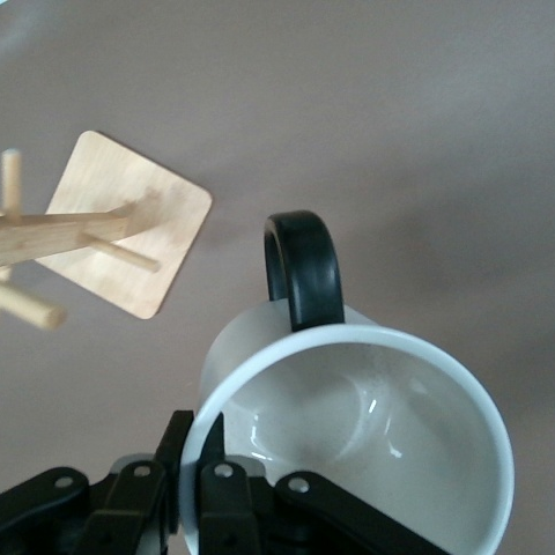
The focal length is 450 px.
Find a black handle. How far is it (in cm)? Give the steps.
Pixel: (303, 274)
Edges: (294, 212), (310, 326)
Span in pixels = sqrt((310 - 294)^2 + (326 - 212)^2) = 115 px
Real span ≈ 3.6 cm
Depth = focal length * real span / span in pixels = 450 * 3.6 / 115 = 14.1 cm
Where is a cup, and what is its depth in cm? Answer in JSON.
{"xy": [354, 401], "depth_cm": 18.6}
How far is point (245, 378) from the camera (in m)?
0.12
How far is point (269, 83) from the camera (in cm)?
46.5
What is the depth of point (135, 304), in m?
0.51
